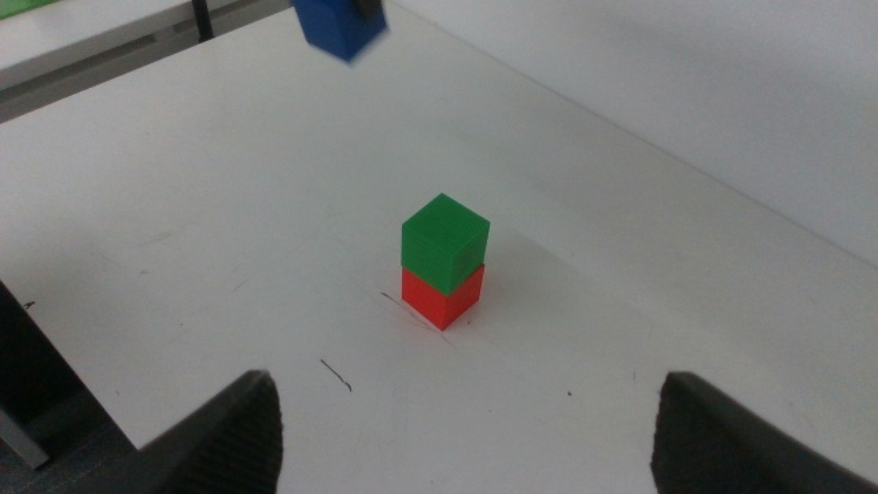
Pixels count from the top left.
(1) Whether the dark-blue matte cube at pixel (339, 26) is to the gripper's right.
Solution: no
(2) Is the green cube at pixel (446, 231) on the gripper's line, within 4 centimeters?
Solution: no
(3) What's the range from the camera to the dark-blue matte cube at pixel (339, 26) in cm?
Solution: around 43.5 centimeters
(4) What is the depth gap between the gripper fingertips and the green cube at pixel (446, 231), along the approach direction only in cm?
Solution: around 34.7 centimeters
